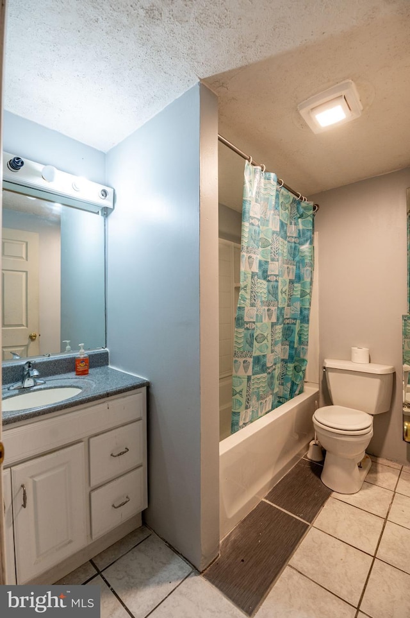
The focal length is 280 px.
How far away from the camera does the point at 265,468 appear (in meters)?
1.82

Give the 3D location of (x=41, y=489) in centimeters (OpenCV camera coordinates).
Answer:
(-69, 76, 117)

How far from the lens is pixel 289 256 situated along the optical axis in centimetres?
223

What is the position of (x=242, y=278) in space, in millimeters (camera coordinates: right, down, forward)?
(228, -187, 1696)

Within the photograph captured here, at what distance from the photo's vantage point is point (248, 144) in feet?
5.90

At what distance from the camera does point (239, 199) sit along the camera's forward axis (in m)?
2.67

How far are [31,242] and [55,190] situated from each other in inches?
13.1

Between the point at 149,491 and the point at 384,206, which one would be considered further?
the point at 384,206

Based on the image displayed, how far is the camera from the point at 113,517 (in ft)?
4.62

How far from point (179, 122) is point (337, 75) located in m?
0.76

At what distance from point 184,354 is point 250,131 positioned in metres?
1.37

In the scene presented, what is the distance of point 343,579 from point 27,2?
2.64 metres

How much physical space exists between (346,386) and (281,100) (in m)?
2.00

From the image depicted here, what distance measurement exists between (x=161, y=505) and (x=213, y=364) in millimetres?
849

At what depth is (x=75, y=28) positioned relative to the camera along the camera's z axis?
1.06 m

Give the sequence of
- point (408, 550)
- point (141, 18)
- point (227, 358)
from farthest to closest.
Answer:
point (227, 358), point (408, 550), point (141, 18)

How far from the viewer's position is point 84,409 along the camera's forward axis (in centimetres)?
130

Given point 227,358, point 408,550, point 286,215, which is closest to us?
point 408,550

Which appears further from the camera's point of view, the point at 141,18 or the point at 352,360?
the point at 352,360

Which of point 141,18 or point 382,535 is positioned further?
point 382,535

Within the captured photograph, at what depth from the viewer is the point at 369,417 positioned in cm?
196

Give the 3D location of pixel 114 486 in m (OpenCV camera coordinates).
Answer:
(-0.46, 0.90, 1.42)

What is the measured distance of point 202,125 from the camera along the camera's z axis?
1300 millimetres
